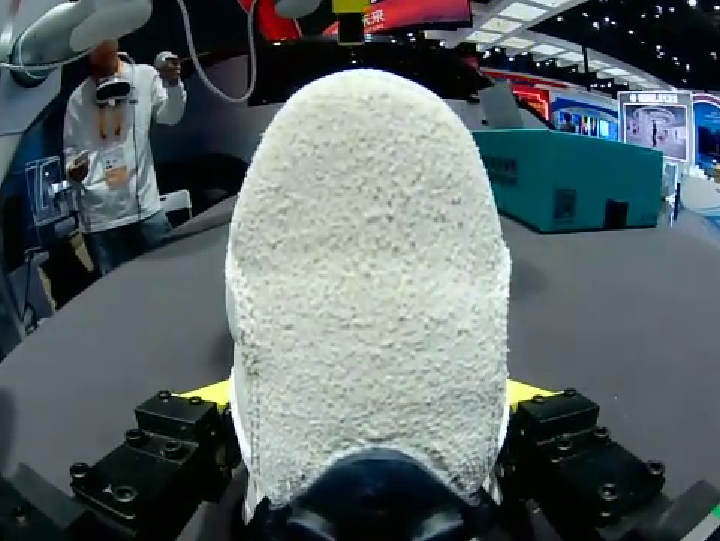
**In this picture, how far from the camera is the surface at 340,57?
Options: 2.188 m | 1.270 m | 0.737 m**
2.188 m

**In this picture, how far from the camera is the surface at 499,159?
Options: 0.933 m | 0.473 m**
0.473 m

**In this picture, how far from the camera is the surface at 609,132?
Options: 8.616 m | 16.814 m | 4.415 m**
4.415 m

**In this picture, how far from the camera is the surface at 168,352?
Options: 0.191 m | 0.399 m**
0.191 m

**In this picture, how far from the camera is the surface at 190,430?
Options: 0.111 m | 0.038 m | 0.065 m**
0.065 m

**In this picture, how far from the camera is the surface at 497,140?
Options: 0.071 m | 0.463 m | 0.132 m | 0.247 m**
0.463 m

